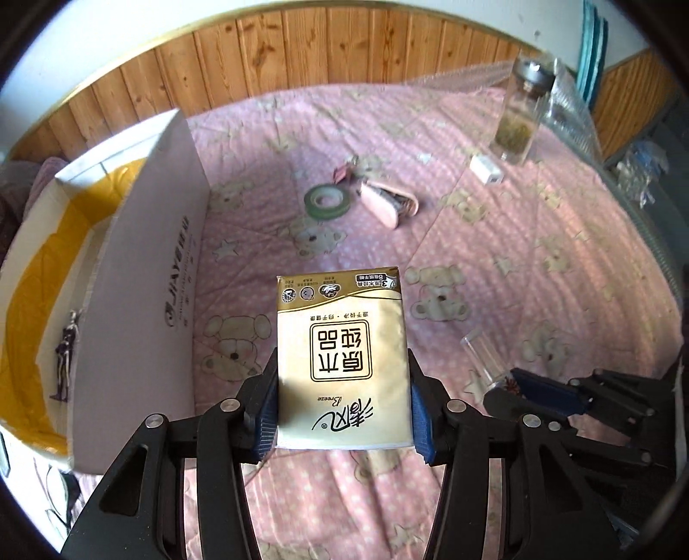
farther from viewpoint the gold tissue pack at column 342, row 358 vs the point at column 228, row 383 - the point at column 228, row 383
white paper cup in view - NO
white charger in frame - YES
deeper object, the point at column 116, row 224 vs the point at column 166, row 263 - the point at column 166, row 263
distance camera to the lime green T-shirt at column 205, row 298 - lime green T-shirt not visible
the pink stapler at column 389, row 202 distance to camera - 243 millimeters
